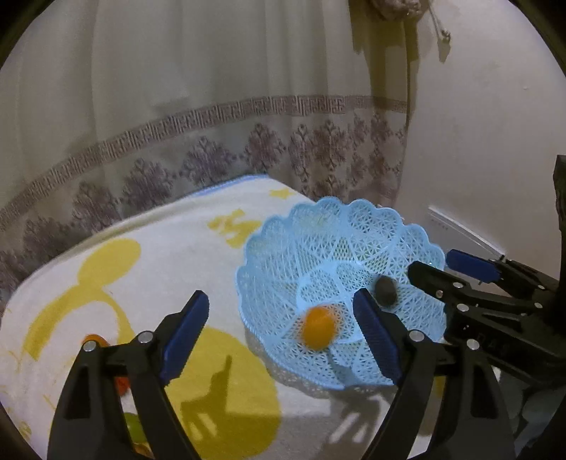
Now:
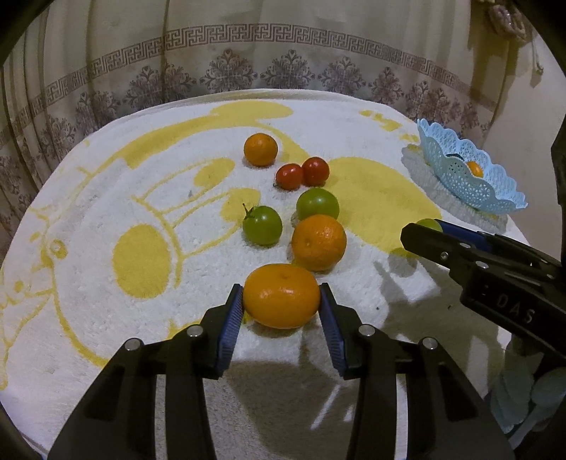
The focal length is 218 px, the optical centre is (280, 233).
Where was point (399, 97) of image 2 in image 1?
[282, 153]
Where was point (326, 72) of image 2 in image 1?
[186, 164]
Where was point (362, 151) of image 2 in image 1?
hidden
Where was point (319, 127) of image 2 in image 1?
[155, 279]
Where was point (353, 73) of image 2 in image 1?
[216, 151]
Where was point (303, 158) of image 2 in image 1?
hidden
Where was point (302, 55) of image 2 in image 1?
[152, 159]
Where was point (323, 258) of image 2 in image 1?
out of view
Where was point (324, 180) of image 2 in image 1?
hidden
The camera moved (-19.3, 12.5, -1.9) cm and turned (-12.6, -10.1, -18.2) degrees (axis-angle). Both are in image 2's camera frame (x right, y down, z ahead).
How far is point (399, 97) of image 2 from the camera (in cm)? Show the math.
Same point in image 1: (282, 153)
Lens distortion: too large to triangulate
Estimated depth ≈ 52.1 cm
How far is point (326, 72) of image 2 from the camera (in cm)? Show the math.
Same point in image 1: (186, 164)
Lens distortion: too large to triangulate
Estimated depth ≈ 46.7 cm
